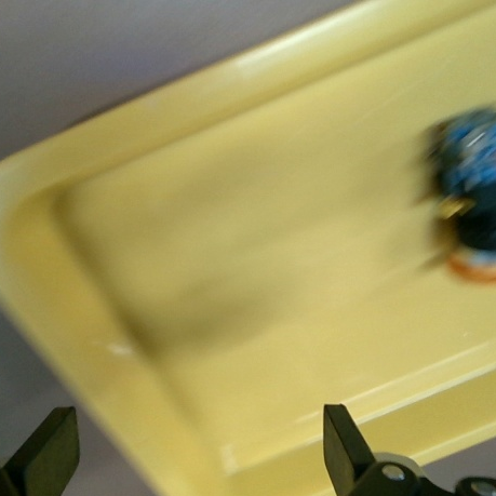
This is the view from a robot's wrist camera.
- depth to the orange-yellow cap located at (x=487, y=205): 18 centimetres.
- the orange-yellow cap located at (x=487, y=205) vertical displacement from gripper boresight, wrist camera: Up: 8 centimetres.
- L/R offset from the jaws to the orange-yellow cap located at (x=487, y=205): Right: 12 centimetres.
